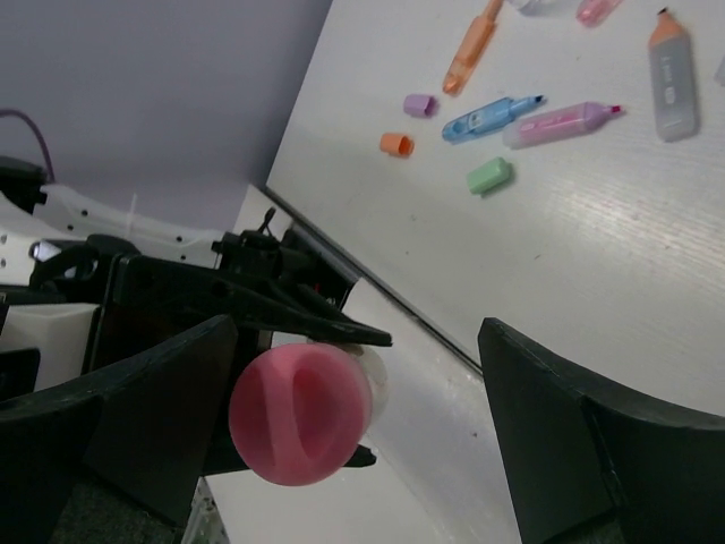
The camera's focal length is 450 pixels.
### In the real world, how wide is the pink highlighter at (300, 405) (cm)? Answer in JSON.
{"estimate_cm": 4.1}

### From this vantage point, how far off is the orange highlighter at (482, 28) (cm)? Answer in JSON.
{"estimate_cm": 45.9}

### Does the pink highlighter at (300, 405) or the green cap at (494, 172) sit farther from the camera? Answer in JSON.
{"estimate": "green cap"}

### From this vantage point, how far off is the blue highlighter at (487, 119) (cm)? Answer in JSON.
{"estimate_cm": 43.6}

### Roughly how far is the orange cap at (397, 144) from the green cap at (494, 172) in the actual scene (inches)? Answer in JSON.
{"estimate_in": 6.0}

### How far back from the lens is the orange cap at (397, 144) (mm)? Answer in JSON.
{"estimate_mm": 527}

